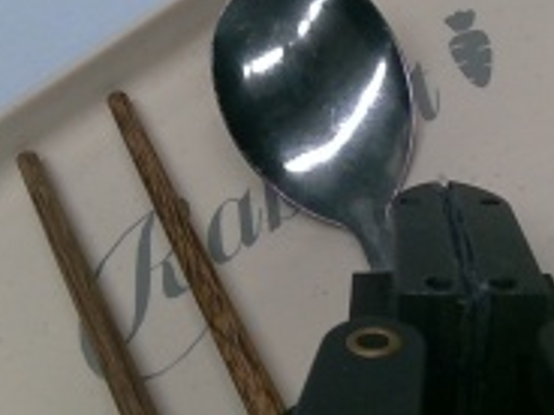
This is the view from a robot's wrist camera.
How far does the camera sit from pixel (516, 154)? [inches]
4.6 inches.
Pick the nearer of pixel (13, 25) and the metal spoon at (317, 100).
The metal spoon at (317, 100) is closer.
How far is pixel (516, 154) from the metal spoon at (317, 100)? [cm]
About 3.8 centimeters, straight-line.
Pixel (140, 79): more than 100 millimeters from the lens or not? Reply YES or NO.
YES.
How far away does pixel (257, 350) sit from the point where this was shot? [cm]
The camera is 11.9 centimeters from pixel (257, 350).
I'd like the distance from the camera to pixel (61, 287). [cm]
13.9 centimeters or so.
